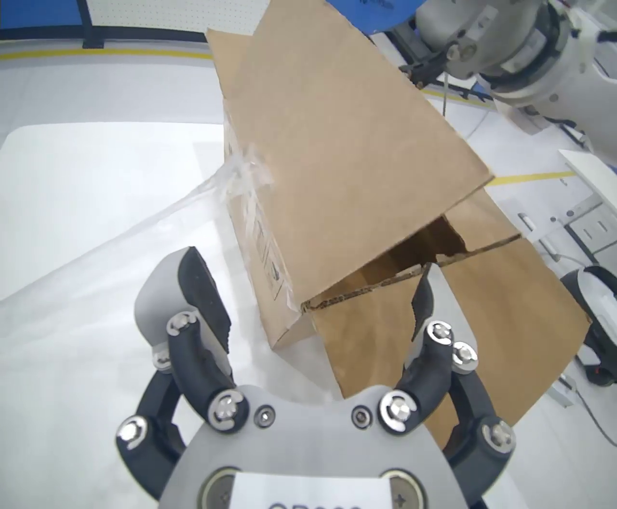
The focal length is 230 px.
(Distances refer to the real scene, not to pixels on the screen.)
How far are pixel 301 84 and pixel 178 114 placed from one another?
1.583 metres

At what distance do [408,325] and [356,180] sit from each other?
0.106 metres

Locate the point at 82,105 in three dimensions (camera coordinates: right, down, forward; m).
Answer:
(-1.266, -0.816, 1.147)

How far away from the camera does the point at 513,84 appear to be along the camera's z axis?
0.161 metres

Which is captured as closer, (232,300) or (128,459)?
(128,459)

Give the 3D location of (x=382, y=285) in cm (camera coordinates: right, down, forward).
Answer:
(5.1, 2.3, 17.0)

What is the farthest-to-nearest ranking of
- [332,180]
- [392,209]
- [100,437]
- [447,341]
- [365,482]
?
[100,437] > [332,180] > [392,209] > [447,341] > [365,482]

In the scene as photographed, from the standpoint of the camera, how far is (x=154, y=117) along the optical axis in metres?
1.252

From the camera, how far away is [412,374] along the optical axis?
0.072 m

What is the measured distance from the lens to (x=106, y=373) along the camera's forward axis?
0.716 feet

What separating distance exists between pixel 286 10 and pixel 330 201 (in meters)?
0.161

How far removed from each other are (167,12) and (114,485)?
245.8 cm

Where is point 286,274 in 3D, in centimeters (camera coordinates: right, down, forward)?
(-1.9, 1.4, 15.9)

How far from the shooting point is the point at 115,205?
307 millimetres

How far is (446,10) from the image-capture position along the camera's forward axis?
12.2 cm

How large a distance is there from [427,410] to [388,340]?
92 millimetres

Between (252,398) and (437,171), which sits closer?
(252,398)

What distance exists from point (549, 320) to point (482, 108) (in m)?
4.288

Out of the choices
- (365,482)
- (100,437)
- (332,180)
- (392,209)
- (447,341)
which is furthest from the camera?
(100,437)

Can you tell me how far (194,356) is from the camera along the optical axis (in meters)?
0.072

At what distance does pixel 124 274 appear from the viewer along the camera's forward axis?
0.269 metres

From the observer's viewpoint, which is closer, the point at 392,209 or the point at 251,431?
the point at 251,431

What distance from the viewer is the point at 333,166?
0.130m
